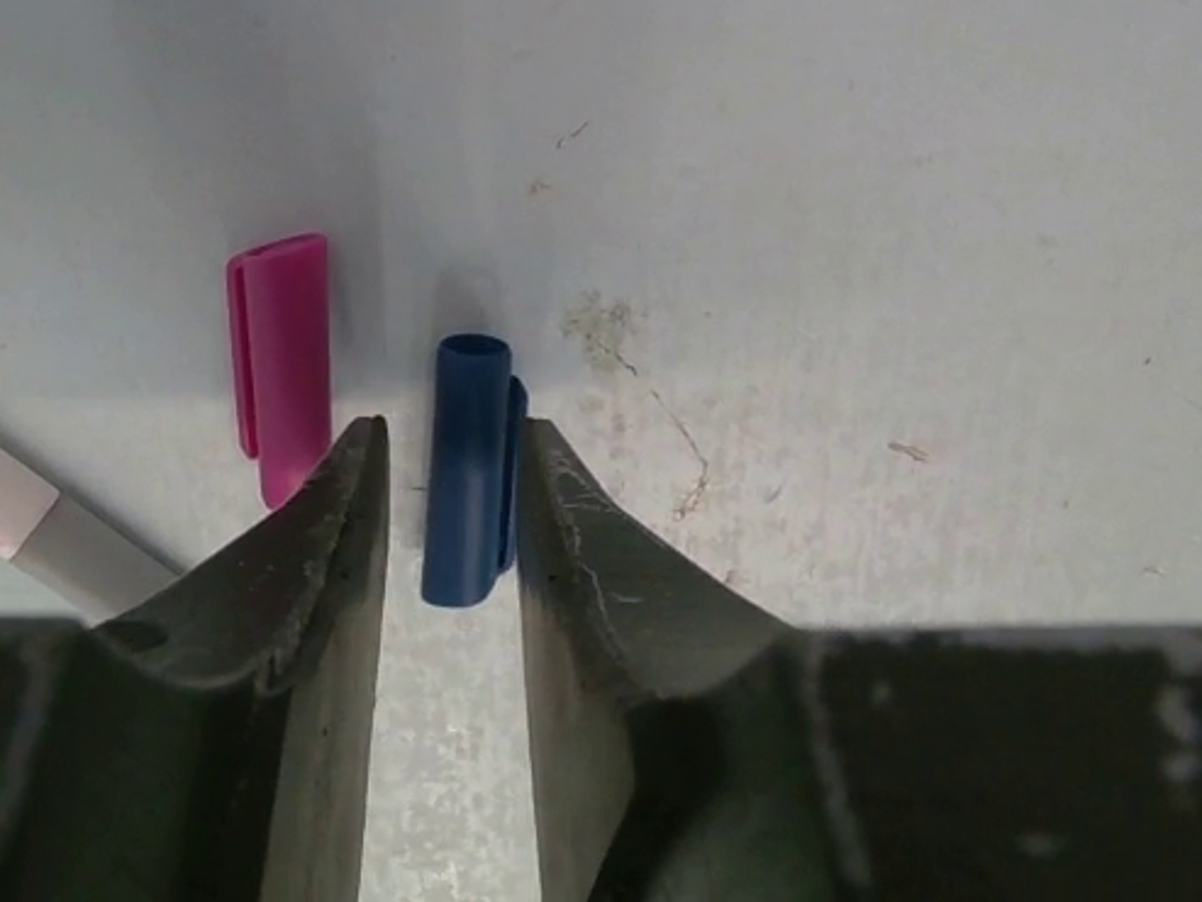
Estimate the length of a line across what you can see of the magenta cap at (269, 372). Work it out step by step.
True size ≈ 1.4 cm
Opposite edges: (236, 374), (328, 369)
Size in pixels = √((328 - 236)² + (374 - 369)²) = 92 px
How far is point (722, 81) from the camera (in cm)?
14.8
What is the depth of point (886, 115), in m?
0.151
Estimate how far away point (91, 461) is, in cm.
16.2
